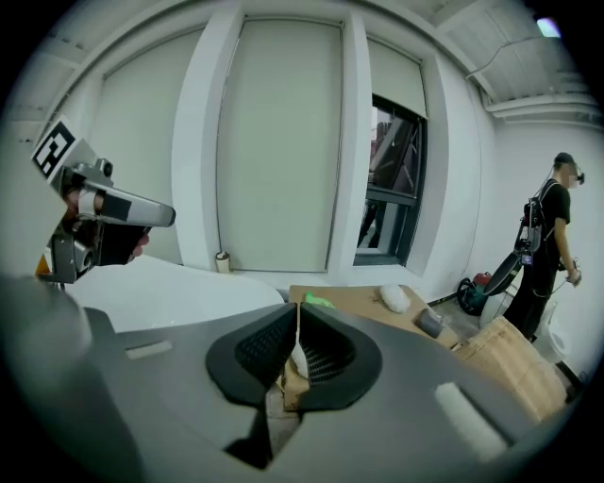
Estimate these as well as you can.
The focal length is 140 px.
Relative to the camera, the spot at <214, 168> sits at a depth of 77.7 cm.
Comparing the spot at <247, 183> and the spot at <296, 250>, the more distant object is the spot at <296, 250>.
Measured from the camera, the closer of the spot at <370, 241> and the spot at <414, 182> is the spot at <414, 182>.
The estimated depth of the spot at <370, 291> from the camera is 71.7 cm.
Looking through the camera, the spot at <204, 213> is about 72.8 cm away.
From the spot at <247, 183> to the spot at <414, 182> it is 140.7 cm.
